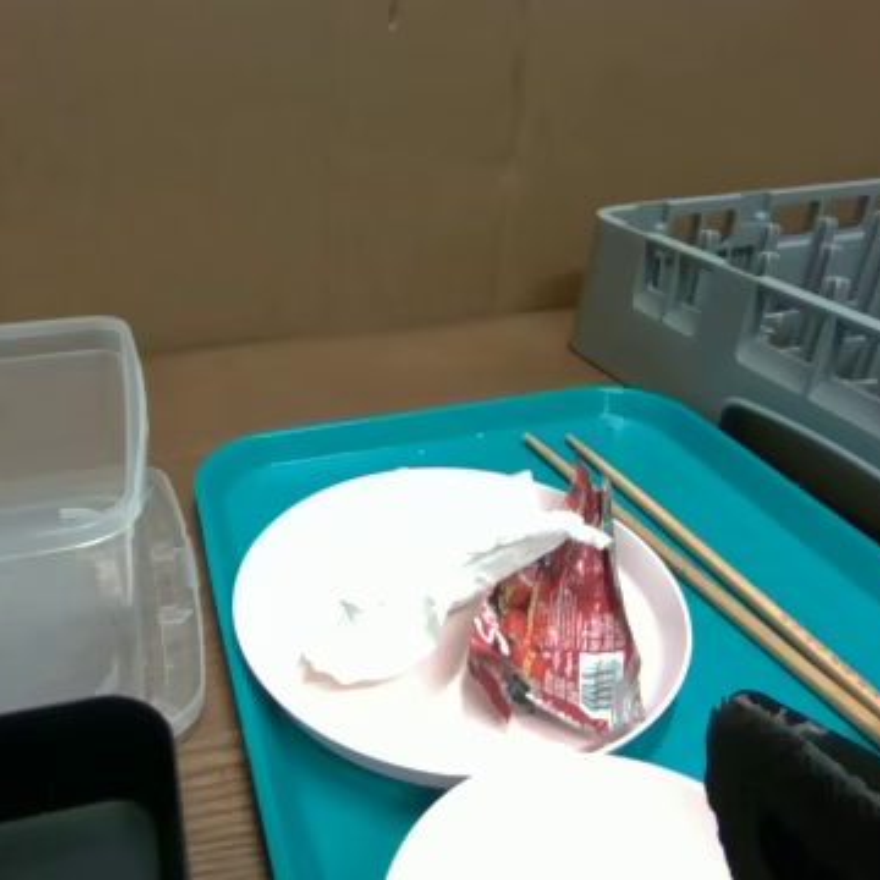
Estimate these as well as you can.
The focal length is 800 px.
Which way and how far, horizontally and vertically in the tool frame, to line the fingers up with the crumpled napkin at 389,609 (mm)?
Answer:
right by 21, down by 108
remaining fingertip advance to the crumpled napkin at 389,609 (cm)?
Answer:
16.0
